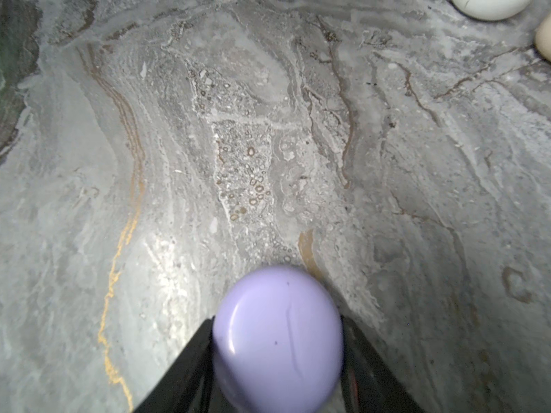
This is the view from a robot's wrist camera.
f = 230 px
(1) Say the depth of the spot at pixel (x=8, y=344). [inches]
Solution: 4.0 in.
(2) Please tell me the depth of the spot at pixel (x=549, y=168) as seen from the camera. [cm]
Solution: 11.8 cm.
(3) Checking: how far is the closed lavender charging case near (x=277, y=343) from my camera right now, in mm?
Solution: 80 mm.
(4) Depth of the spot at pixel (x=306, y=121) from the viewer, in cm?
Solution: 13.1 cm.
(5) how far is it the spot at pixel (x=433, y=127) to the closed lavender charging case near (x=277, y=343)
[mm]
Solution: 131 mm.
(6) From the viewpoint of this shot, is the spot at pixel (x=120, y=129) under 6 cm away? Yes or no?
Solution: No.
